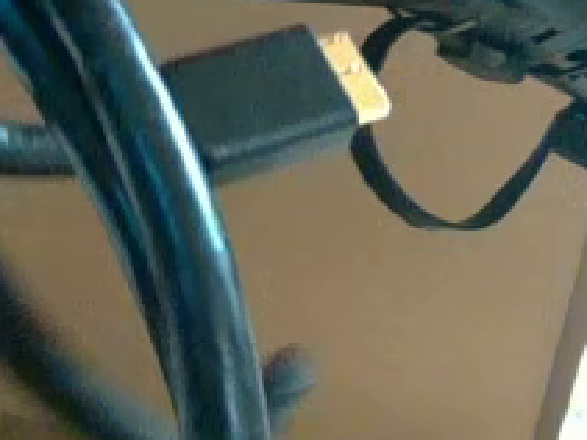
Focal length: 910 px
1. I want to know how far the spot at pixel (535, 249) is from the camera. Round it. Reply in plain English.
That's 85 cm.
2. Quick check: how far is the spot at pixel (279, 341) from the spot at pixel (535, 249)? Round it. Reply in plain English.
About 26 cm.
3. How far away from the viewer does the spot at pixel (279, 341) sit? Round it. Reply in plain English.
About 88 cm from the camera.
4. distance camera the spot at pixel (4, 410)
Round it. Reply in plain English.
I'd estimate 90 cm.
